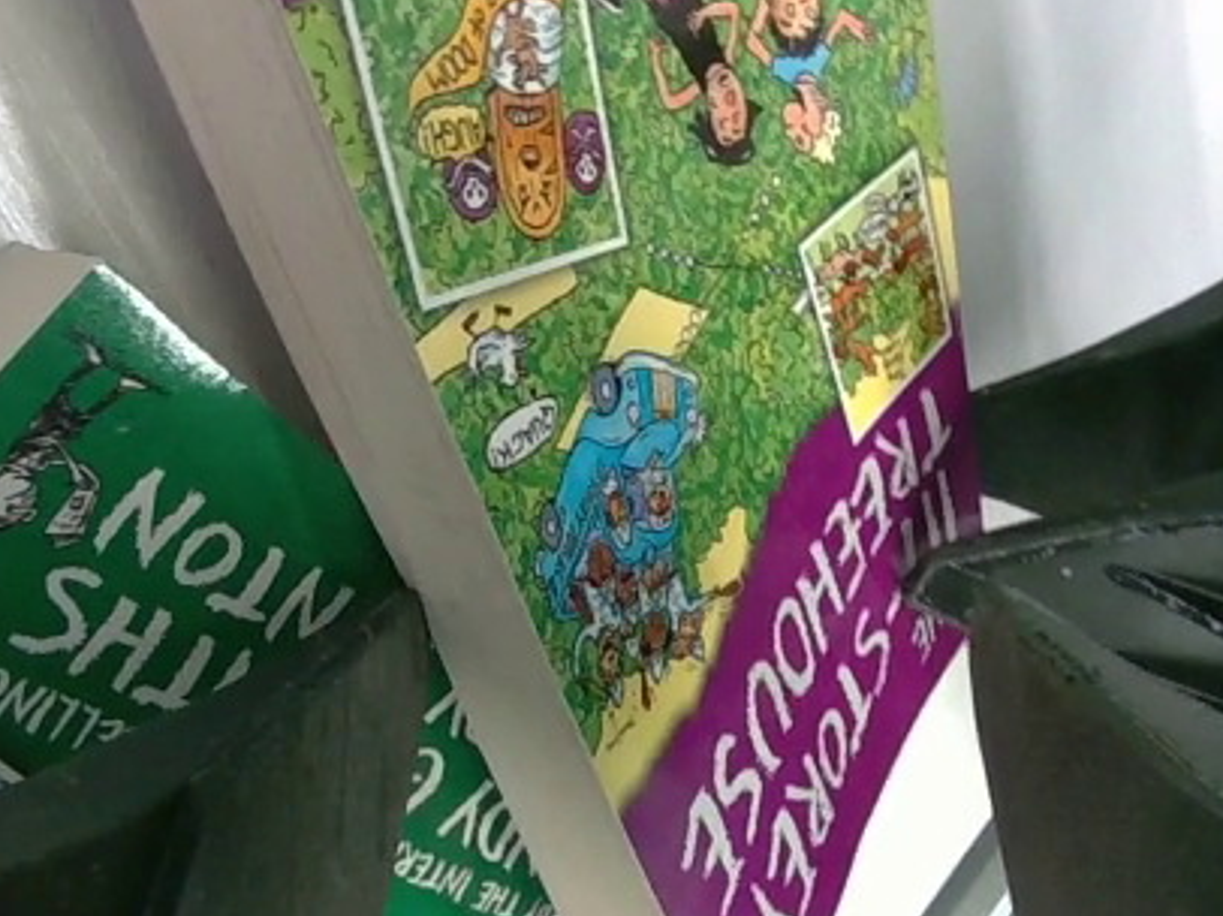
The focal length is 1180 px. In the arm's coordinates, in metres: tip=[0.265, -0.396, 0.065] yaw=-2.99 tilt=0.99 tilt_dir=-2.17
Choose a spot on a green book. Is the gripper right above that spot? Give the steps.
Green book: at (58, 528)
Going straight down, the gripper lands at: (668, 611)
Error right in the image ≈ -0.065 m
Error up in the image ≈ 0.020 m
Image right, in the arm's axes = (cos(yaw), sin(yaw)) = (cos(-2.99), sin(-2.99)) = (-0.989, -0.151)
Image up, in the arm's axes = (-sin(yaw), cos(yaw)) = (0.151, -0.989)
Move = error right × image right + error up × image up = -0.065 × (-0.989, -0.151) + 0.020 × (0.151, -0.989) = (0.067, -0.010) m
Goal = tip + move = (0.265, -0.396) + (0.067, -0.010) = (0.332, -0.406) m
Distance to move = √(0.067² + (-0.010)²) = 0.068 m
Lined up (within 0.02 m)? 0.068 ≥ 0.02, so no
